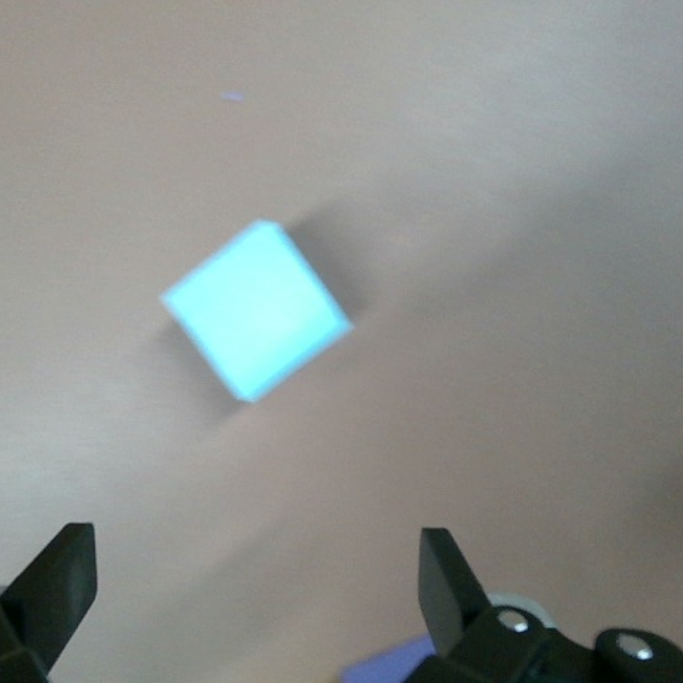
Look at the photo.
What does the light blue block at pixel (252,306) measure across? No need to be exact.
around 6 centimetres
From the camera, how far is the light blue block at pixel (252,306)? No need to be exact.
around 25 centimetres
